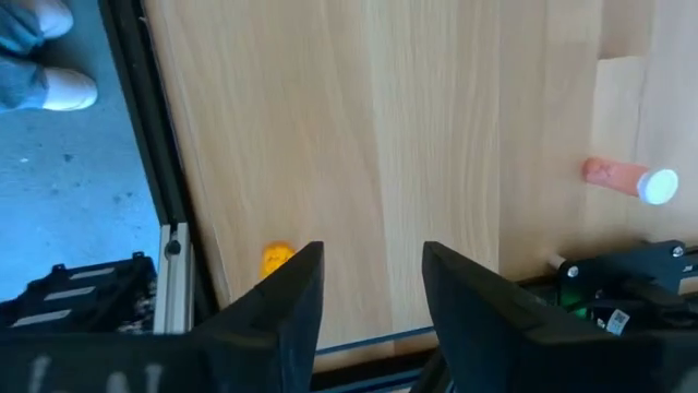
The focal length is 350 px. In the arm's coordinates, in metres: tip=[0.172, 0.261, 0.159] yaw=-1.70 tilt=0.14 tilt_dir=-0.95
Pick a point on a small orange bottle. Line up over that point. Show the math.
Small orange bottle: pixel (650, 185)
Going straight down, the gripper lands at: (345, 173)
Offset right in the image ≈ 0.225 m
Offset up in the image ≈ -0.013 m
Image right, in the arm's axes = (cos(yaw), sin(yaw)) = (cos(-1.70), sin(-1.70)) = (-0.129, -0.992)
Image up, in the arm's axes = (-sin(yaw), cos(yaw)) = (0.992, -0.129)
Move = offset right * image right + offset up * image up = 0.225 * (-0.129, -0.992) + (-0.013) * (0.992, -0.129) = (-0.042, -0.222) m
New position = tip + move = (0.172, 0.261) + (-0.042, -0.222) = (0.130, 0.039) m
Distance to move = sqrt((-0.042)^2 + (-0.222)^2) = 0.226 m
Lined up before the move (within 0.02 m)? 0.226 >= 0.02, so no
